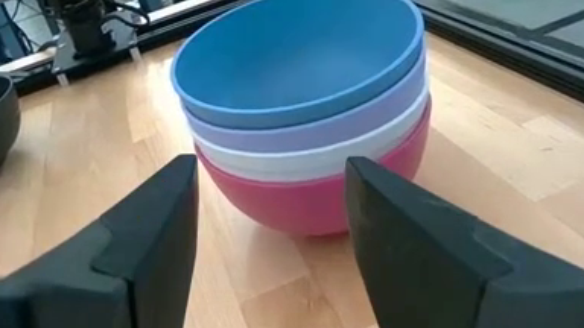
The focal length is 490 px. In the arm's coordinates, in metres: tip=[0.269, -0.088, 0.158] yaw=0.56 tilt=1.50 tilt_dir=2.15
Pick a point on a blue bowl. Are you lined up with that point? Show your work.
Blue bowl: at (311, 49)
Where the gripper would land if lowered straight down: below the picture
Offset right in the picture ≈ 0.030 m
Offset up in the picture ≈ 0.259 m
Picture right, in the arm's axes = (cos(yaw), sin(yaw)) = (cos(0.56), sin(0.56)) = (0.847, 0.531)
Picture up, in the arm's axes = (-sin(yaw), cos(yaw)) = (-0.531, 0.847)
Move = offset right · picture right + offset up · picture up = 0.030 · (0.847, 0.531) + 0.259 · (-0.531, 0.847) = (-0.112, 0.235) m
New position = tip + move = (0.269, -0.088) + (-0.112, 0.235) = (0.157, 0.147) m
Length of the move = √((-0.112)² + 0.235²) = 0.260 m
Lined up (within 0.02 m)? 0.260 ≥ 0.02, so no
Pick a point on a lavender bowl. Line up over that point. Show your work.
Lavender bowl: at (314, 135)
Where the gripper would land if lowered straight down: below the picture
Offset right in the picture ≈ 0.013 m
Offset up in the picture ≈ 0.119 m
Picture right, in the arm's axes = (cos(yaw), sin(yaw)) = (cos(0.56), sin(0.56)) = (0.847, 0.531)
Picture up, in the arm's axes = (-sin(yaw), cos(yaw)) = (-0.531, 0.847)
Move = offset right · picture right + offset up · picture up = 0.013 · (0.847, 0.531) + 0.119 · (-0.531, 0.847) = (-0.052, 0.108) m
New position = tip + move = (0.269, -0.088) + (-0.052, 0.108) = (0.217, 0.020) m
Length of the move = √((-0.052)² + 0.108²) = 0.120 m
Already lined up (within 0.02 m)? 0.120 ≥ 0.02, so no
